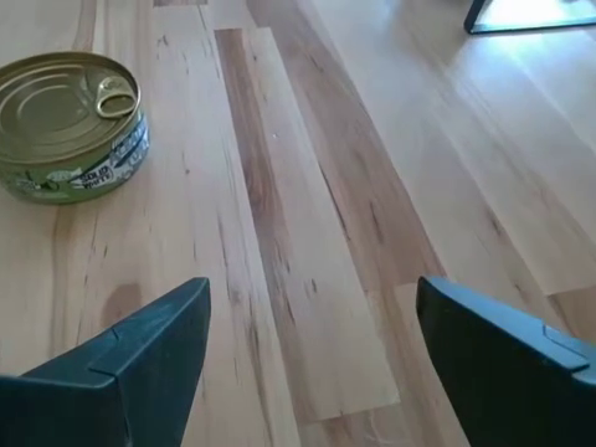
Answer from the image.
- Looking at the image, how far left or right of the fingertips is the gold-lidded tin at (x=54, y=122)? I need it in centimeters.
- Just about 12.3 cm to the left.
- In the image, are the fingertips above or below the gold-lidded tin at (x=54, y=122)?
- In the image, the fingertips are below the gold-lidded tin at (x=54, y=122).
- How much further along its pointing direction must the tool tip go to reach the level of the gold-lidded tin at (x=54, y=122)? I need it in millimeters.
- Around 107 mm forward.
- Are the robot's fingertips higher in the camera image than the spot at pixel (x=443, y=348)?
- Yes.
